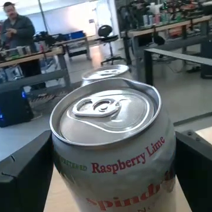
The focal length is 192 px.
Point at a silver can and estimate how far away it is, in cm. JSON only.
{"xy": [111, 147], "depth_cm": 7.6}
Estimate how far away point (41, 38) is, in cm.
294.7
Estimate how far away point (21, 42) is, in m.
2.88
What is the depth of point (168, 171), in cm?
8.7
